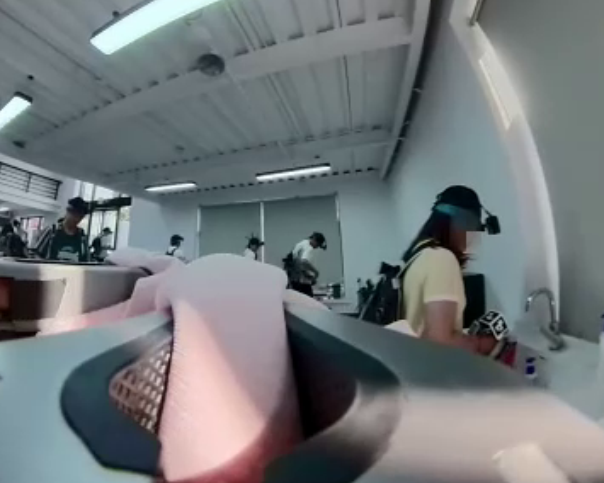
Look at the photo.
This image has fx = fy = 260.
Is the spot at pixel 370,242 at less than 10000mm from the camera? yes
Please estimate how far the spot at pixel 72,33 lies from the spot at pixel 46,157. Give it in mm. ~2890mm
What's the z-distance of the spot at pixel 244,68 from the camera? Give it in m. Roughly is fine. ~1.72m
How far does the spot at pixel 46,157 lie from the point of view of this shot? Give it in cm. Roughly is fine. ~267cm
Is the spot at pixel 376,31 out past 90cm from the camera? yes
